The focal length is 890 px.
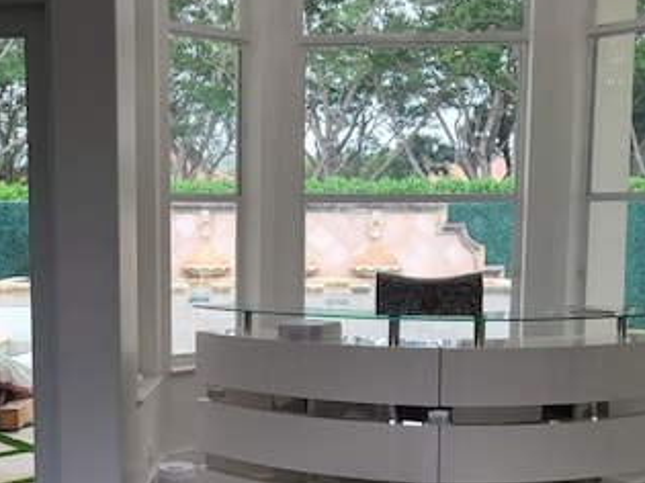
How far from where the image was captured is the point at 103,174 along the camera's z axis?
3.66 meters

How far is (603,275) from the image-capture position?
5773mm

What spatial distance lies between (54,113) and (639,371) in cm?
272

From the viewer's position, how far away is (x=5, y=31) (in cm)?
384

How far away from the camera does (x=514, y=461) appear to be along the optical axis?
147 inches

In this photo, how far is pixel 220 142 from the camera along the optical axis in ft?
18.6

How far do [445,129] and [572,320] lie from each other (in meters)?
2.35

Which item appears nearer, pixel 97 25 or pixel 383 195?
pixel 97 25

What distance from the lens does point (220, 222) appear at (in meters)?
5.68

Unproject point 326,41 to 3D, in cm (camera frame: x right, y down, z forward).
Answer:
(2, -128, 586)

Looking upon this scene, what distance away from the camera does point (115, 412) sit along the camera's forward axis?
12.1ft

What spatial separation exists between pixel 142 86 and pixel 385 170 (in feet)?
5.88

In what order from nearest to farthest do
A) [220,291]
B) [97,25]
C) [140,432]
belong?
[97,25] → [140,432] → [220,291]

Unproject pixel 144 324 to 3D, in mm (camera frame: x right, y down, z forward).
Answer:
(-1047, 487, 5117)

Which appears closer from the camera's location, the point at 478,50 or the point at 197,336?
the point at 197,336

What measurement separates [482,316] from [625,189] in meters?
2.28

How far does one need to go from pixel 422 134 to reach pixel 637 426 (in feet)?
8.74

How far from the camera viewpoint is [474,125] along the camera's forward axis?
601cm

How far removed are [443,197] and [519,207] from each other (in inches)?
19.4

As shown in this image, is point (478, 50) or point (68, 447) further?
point (478, 50)

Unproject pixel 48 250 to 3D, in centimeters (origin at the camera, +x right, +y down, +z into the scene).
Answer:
(-122, 4, 386)

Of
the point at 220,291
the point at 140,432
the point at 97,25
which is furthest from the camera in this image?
the point at 220,291

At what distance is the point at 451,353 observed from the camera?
12.1ft
